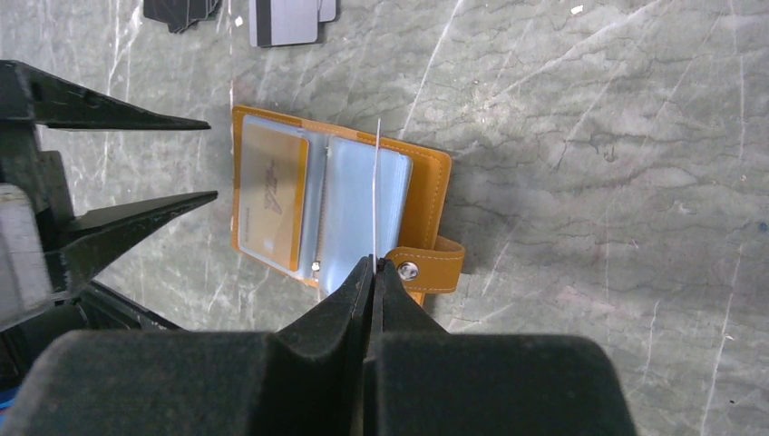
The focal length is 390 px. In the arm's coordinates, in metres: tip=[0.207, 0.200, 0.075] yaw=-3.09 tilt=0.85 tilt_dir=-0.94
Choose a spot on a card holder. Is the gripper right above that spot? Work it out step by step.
Card holder: at (414, 167)
Where the gripper would land: (434, 238)
Offset right in the picture ≈ -0.010 m
Offset up in the picture ≈ 0.034 m
Picture right, in the arm's axes = (cos(yaw), sin(yaw)) = (cos(-3.09), sin(-3.09)) = (-0.999, -0.052)
Picture up, in the arm's axes = (-sin(yaw), cos(yaw)) = (0.052, -0.999)
Move = offset right × picture right + offset up × picture up = -0.010 × (-0.999, -0.052) + 0.034 × (0.052, -0.999) = (0.012, -0.033) m
Target = tip + move = (0.207, 0.200) + (0.012, -0.033) = (0.219, 0.167) m
Length of the move = √(0.012² + (-0.033)²) = 0.035 m
Lined up (within 0.02 m)? 0.035 ≥ 0.02, so no
